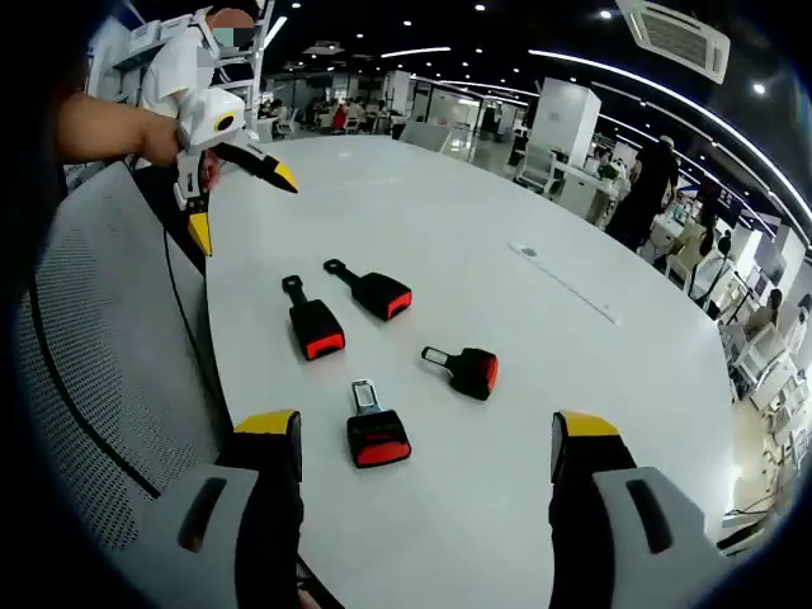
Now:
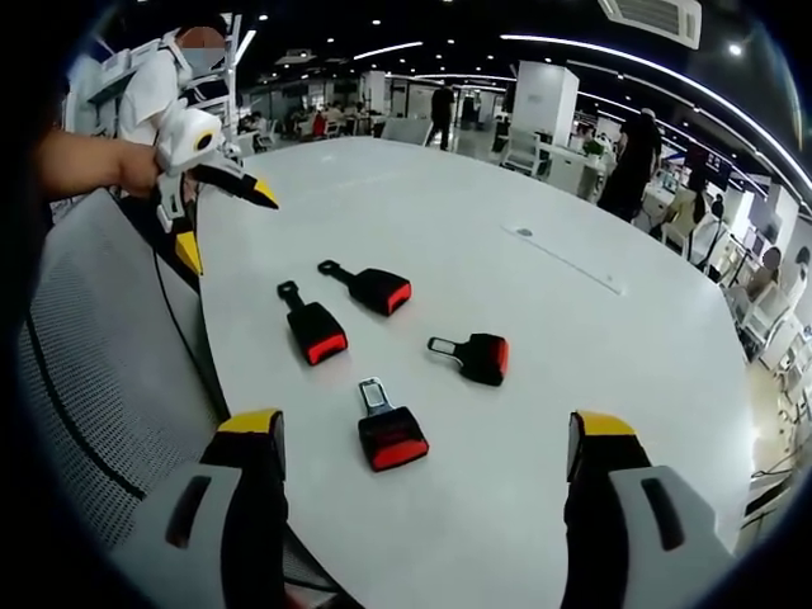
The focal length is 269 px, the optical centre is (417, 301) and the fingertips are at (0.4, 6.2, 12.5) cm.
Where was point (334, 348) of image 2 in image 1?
[331, 346]
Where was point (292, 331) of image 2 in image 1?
[292, 325]
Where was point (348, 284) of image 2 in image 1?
[351, 285]
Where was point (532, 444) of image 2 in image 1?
[512, 458]
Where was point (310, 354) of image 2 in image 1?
[307, 350]
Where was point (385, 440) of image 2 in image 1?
[371, 439]
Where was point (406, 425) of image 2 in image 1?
[392, 427]
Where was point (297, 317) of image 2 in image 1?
[299, 312]
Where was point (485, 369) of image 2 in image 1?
[474, 383]
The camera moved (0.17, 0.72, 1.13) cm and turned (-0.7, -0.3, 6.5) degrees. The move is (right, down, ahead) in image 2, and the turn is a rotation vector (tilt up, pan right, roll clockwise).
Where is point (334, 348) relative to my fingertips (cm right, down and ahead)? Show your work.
Same point in image 1: (331, 346)
Lens distortion: small
Without the rotation = (331, 346) rotated by (0.7, 0.3, -6.5) degrees = (338, 352)
Shift in x = 338 - 334 = 4 px, too small to triangulate
Estimated depth: about 28.0 cm
Right of the camera: about -9.0 cm
Down from the camera: about 5.1 cm
From the fingertips = (right, down, depth) - fingertips = (-9.0, 5.1, 28.0) - (0.4, 6.2, 12.5) = (-9.4, -1.1, 15.5) cm
If I closed now, would that point be between the fingertips? no
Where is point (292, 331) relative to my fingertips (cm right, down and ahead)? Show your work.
Same point in image 1: (292, 325)
Lens distortion: small
Without the rotation = (292, 325) rotated by (0.7, 0.3, -6.5) degrees = (297, 336)
Shift in x = 297 - 292 = 5 px, too small to triangulate
Estimated depth: about 27.8 cm
Right of the camera: about -14.1 cm
Down from the camera: about 3.4 cm
From the fingertips = (right, down, depth) - fingertips = (-14.1, 3.4, 27.8) - (0.4, 6.2, 12.5) = (-14.5, -2.8, 15.3) cm
If I closed now, would that point be between the fingertips? no
